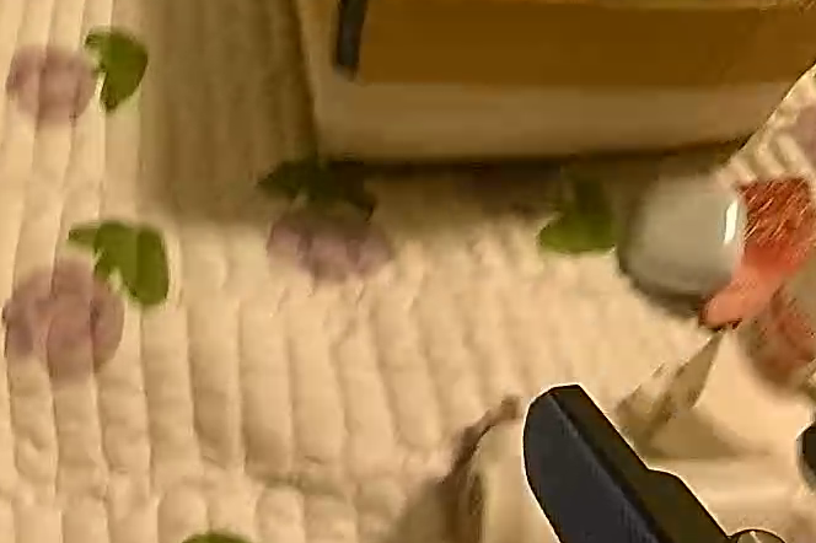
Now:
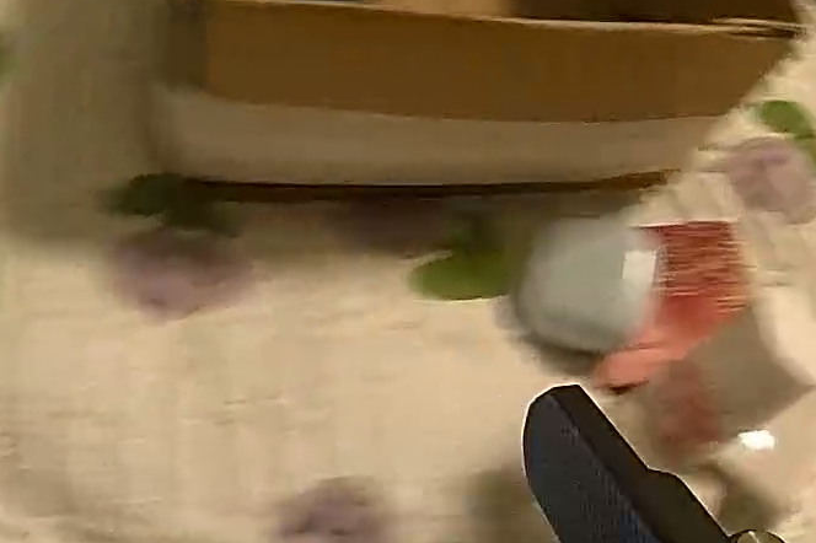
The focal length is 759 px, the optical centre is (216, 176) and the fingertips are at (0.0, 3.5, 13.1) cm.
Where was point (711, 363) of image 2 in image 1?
[798, 297]
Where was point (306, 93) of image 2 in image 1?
[444, 73]
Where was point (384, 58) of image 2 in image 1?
[506, 40]
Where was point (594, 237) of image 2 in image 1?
[688, 194]
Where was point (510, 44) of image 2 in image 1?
[612, 22]
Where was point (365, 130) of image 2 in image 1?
[490, 107]
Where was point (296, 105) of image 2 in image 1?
[435, 84]
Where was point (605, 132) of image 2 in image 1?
[693, 97]
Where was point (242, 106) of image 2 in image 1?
[383, 88]
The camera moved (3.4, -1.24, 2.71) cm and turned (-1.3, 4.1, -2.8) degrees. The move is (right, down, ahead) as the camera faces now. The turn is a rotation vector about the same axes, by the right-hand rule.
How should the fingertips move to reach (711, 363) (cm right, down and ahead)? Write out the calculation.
In image 1: (798, 297)
Lens distortion: large, but it has little effect on this depth
With the camera's turn undone = (798, 297) rotated by (1.3, -4.1, 2.8) degrees = (709, 299)
Disparity in y = 299 - 363 = -64 px
Pixels from centre = 299 - 176 = 123 px
Depth = (focal length * move down - pixels from centre * move ahead) / disparity = (759 * (-1.24) - 123 * 2.71) / (-64) = (-941.16 - 333.33) / (-64) = -1274.49 / (-64) = 19.9 cm
Right of the camera ≈ 15.8 cm
Down from the camera ≈ 5.9 cm
From the fingertips = (right, down, depth) - fingertips = (15.8, 5.9, 19.9) - (0.0, 3.5, 13.1) = (15.8, 2.4, 6.8) cm
Between the fingers? no
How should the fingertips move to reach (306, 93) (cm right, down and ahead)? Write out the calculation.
In image 1: (444, 73)
Lens distortion: too large to triangulate
Estimated depth ≈ 21.8 cm
Right of the camera = (x - centre x) * depth / focal length = (306 - 216) * 21.8 / 759 = 2.6 cm
Down from the camera = (y - centre y) * depth / focal length = (93 - 176) * 21.8 / 759 = -2.4 cm
From the fingertips = (right, down, depth) - fingertips = (2.6, -2.4, 21.8) - (0.0, 3.5, 13.1) = (2.6, -5.9, 8.7) cm
Between the fingers? no
